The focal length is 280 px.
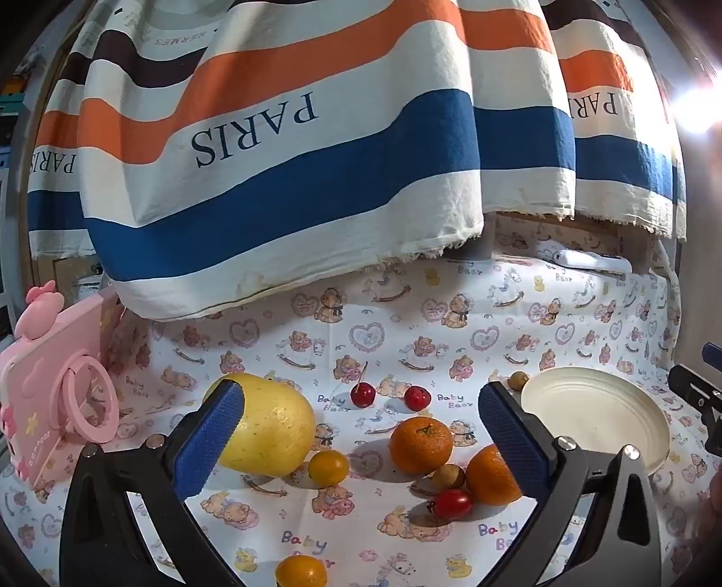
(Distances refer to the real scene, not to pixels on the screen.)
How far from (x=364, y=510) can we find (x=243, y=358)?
203mm

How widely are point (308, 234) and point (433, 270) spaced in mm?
131

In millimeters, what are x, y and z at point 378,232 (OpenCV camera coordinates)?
(16, -55, 218)

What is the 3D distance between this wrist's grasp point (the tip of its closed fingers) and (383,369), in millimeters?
170

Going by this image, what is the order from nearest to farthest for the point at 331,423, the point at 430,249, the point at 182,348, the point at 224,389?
the point at 224,389 < the point at 430,249 < the point at 331,423 < the point at 182,348

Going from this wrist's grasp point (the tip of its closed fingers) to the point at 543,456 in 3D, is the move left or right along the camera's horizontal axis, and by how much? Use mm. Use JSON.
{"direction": "right", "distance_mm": 52}

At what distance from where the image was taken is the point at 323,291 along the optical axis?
0.274m

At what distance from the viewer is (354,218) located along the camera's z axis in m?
0.219

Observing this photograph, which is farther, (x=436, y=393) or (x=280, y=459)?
(x=436, y=393)

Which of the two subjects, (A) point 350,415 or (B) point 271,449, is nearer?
(B) point 271,449

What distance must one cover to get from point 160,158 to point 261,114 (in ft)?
0.352

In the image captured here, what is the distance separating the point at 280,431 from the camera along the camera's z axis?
154mm

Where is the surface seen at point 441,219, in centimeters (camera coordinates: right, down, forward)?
(5.5, -5.4, 17.2)

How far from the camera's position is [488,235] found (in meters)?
0.296

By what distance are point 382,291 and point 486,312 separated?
0.116m

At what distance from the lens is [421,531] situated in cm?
13.4

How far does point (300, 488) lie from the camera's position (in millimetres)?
172

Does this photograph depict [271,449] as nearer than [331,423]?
Yes

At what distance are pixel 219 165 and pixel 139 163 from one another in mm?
105

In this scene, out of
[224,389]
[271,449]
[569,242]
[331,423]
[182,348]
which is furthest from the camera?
[569,242]

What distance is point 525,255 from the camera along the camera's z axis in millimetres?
343

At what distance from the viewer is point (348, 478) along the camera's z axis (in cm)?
18.4

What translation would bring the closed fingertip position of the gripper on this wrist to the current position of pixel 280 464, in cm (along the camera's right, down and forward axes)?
(-5.0, 7.0, 2.1)

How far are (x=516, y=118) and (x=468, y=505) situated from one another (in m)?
0.325

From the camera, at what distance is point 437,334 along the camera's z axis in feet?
0.928

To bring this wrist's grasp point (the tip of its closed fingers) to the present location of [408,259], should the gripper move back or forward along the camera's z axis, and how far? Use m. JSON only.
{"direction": "forward", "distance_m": 0.064}

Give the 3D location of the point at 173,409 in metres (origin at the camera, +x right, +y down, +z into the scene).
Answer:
(-0.215, 0.125, 0.250)
